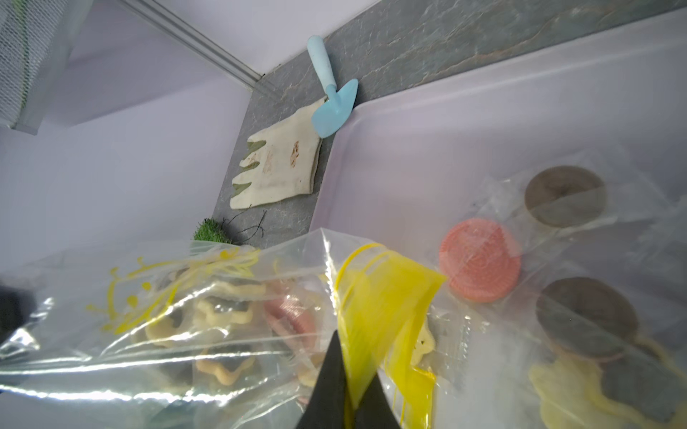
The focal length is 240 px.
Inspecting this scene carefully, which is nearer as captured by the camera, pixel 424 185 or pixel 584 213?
pixel 584 213

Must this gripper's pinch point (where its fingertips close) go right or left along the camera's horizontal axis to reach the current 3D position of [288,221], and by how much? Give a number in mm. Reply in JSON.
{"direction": "left", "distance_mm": 75}

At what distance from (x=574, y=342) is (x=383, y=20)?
0.325m

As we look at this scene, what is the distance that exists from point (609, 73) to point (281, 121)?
0.375 m

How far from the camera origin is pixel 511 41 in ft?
0.558

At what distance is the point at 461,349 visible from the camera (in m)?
0.139

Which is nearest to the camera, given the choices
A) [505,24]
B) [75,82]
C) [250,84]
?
[505,24]

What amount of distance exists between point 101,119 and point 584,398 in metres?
0.730

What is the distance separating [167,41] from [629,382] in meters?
0.770

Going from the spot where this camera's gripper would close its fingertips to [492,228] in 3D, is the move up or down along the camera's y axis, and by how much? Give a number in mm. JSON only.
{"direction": "up", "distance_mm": 39}

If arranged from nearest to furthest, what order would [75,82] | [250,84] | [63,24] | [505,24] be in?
[505,24] → [63,24] → [75,82] → [250,84]

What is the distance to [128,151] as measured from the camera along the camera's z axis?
502 mm

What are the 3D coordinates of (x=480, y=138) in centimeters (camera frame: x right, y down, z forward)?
(9.2, -4.4, 16.3)

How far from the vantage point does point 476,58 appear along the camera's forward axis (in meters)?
0.187

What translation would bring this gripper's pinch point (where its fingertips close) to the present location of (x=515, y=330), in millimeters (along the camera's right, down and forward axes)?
(87, 8, 28)

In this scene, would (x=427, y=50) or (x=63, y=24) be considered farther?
(x=63, y=24)

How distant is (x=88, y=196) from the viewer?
0.471 m

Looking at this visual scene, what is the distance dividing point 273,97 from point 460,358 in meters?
0.498

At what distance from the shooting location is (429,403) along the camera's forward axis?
14.1 cm

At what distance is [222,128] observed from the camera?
1.974ft

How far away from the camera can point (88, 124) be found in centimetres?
46.3

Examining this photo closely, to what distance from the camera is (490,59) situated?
0.178m

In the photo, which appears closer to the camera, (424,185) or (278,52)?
(424,185)

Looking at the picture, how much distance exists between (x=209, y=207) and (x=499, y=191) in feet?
2.053

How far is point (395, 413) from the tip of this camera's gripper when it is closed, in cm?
7.9

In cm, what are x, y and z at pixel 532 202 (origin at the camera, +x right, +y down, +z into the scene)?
(10.3, -0.3, 13.2)

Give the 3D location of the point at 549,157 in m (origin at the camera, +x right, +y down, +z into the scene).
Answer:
(0.114, -0.026, 0.133)
